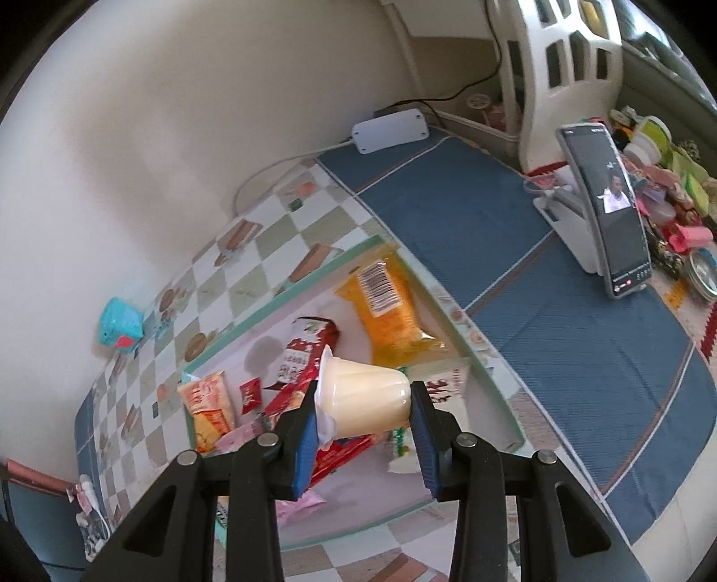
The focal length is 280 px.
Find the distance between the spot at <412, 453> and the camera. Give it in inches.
7.4 in
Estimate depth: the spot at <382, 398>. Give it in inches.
4.4 in
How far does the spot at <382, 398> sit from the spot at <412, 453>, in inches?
4.2 in
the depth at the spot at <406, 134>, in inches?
14.5 in
